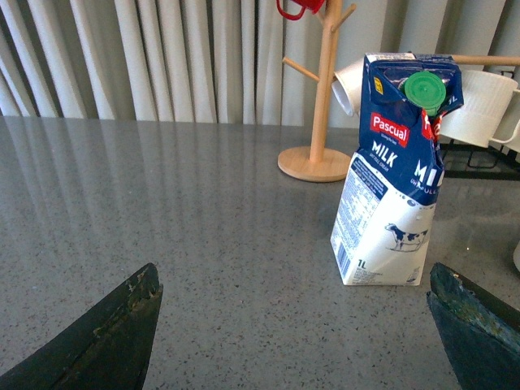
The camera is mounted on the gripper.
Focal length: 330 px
The z-distance from the camera to the milk seen at x=396, y=175 is 24.8 centimeters.
The side offset from the fingertips to the milk seen at x=396, y=175 works out to 9.6 centimeters right.
